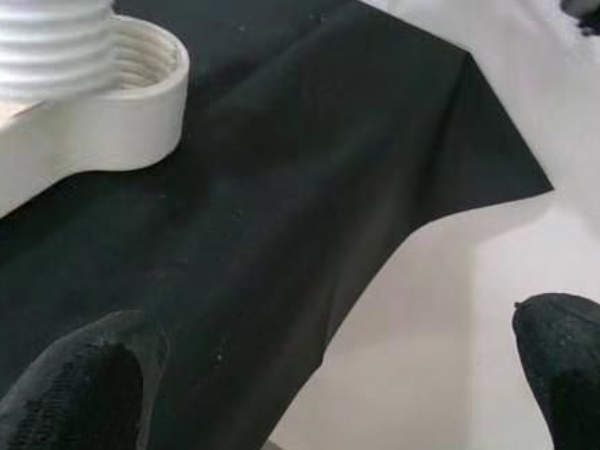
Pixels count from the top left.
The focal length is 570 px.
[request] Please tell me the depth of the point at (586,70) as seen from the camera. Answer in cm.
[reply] 37.2 centimeters
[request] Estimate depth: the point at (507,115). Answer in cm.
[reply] 41.7 centimeters
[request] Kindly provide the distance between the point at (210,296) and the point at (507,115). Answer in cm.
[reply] 28.3 centimeters
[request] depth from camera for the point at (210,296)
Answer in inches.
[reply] 9.3 inches
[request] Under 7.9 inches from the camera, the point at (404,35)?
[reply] no
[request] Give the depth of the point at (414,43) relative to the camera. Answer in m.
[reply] 0.442 meters
